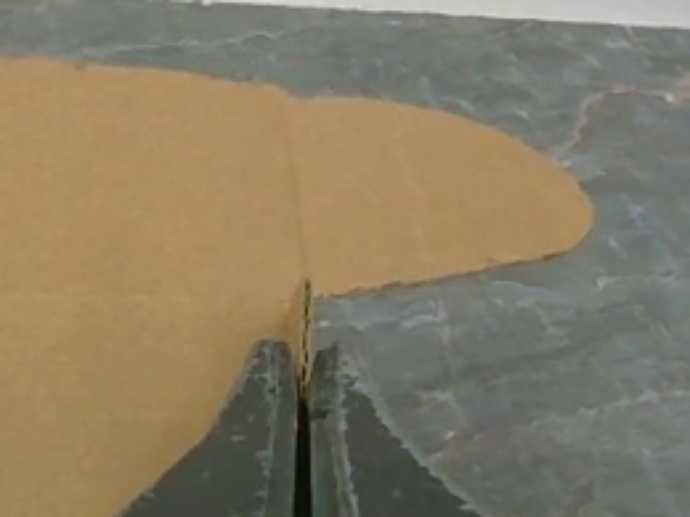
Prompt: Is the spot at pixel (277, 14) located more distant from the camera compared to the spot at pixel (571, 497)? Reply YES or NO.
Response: YES.

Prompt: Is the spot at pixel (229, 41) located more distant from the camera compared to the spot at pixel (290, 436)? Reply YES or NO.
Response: YES.

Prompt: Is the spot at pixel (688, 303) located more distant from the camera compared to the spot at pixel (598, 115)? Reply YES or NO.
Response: NO.

